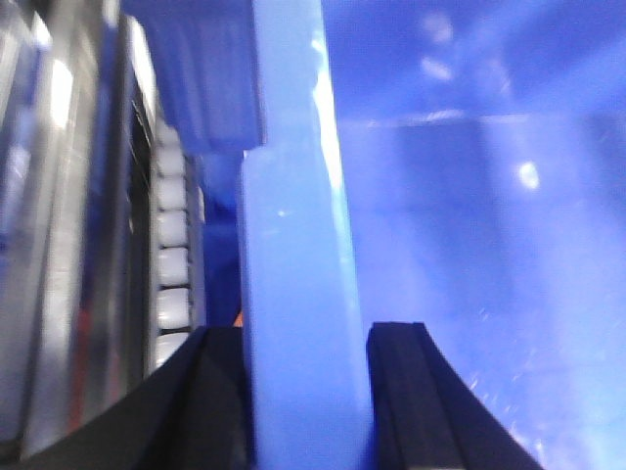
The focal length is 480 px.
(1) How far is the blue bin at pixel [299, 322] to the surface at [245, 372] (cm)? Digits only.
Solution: 1.3
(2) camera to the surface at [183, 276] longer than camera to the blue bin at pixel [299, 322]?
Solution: yes
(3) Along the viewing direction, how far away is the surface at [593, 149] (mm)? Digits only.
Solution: 312
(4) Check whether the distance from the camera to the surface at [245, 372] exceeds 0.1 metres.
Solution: no
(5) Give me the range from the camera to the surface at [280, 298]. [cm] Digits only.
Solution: 8.6
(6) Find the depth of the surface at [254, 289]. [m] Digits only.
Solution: 0.086
